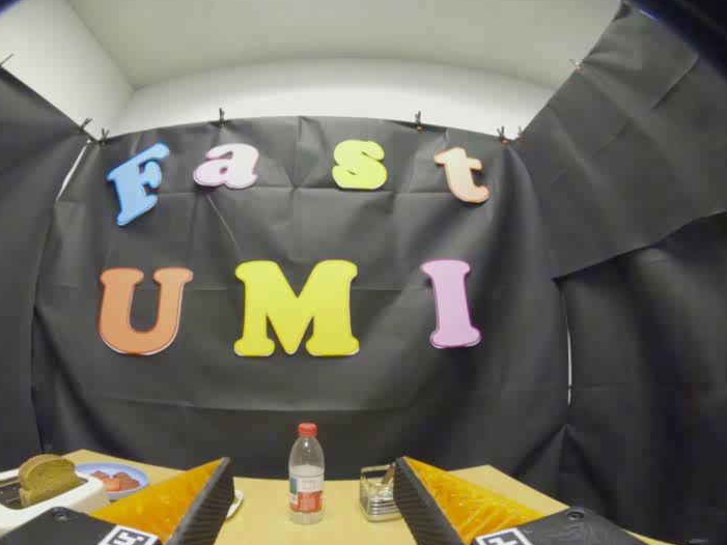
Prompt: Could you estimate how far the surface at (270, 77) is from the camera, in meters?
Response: The depth is 1.436 m.

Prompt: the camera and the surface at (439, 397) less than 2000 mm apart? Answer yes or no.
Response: Yes.

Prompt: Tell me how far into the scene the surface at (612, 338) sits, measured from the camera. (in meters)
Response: Somewhere near 0.761 m.

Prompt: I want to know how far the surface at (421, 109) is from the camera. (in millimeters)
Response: Looks like 1391 mm.

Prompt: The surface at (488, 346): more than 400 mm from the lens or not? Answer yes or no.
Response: Yes.

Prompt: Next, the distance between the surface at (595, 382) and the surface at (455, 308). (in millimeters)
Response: 548 mm

